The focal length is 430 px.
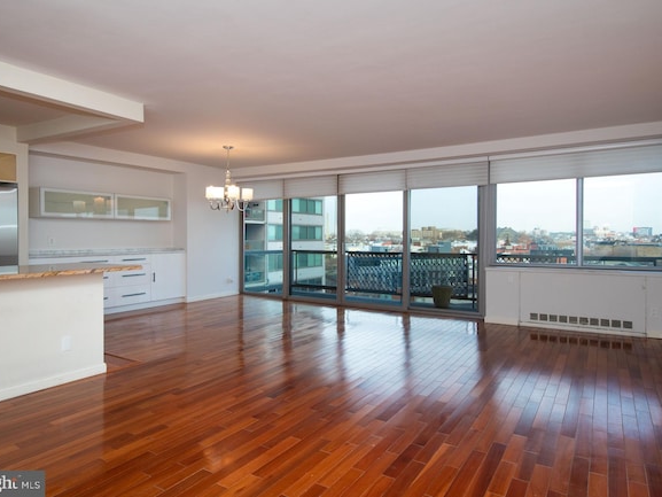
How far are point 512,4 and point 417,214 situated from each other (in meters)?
4.52

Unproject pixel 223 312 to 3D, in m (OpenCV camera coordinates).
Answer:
(-1.65, 0.99, 6.65)

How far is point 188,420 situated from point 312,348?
6.29 ft

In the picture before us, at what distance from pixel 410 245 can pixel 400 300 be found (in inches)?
35.9

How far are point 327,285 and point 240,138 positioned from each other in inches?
129

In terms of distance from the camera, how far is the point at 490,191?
620 centimetres

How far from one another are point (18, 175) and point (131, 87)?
262 cm

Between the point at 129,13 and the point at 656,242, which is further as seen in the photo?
the point at 656,242

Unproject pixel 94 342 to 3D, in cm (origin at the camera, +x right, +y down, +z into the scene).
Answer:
(-206, 82, 378)

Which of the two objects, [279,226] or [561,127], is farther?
[279,226]

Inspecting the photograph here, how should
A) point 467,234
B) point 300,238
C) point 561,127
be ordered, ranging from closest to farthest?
point 561,127 < point 467,234 < point 300,238

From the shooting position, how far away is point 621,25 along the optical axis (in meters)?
2.62

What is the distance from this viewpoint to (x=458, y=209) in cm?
648

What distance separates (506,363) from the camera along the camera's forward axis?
161 inches

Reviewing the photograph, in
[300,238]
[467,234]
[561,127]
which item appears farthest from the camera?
[300,238]

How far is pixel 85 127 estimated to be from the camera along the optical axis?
4585 millimetres

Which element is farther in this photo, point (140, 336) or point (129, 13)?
point (140, 336)

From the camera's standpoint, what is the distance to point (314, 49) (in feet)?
9.71

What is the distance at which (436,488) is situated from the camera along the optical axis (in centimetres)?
208

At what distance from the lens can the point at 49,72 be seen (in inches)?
137

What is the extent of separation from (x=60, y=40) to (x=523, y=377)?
432cm

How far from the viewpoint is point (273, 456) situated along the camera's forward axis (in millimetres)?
2381

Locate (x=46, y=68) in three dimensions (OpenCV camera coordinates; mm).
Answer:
(-2221, -1406, 3386)
